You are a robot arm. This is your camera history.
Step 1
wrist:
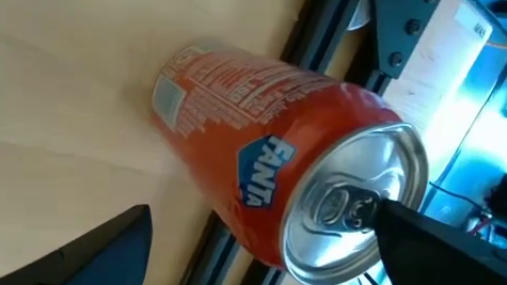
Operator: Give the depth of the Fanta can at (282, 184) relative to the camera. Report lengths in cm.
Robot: 9.2 cm
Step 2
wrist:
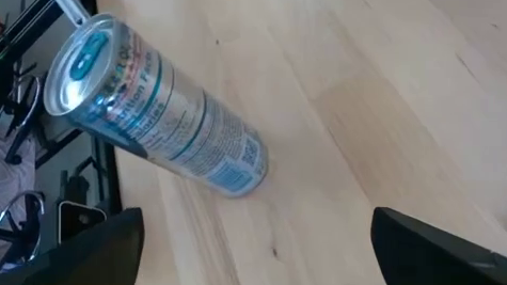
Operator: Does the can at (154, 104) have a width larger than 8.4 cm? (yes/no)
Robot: no
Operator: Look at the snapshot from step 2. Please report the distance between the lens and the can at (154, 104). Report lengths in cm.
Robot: 16.1 cm
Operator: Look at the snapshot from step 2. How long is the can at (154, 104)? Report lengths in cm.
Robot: 13.8 cm
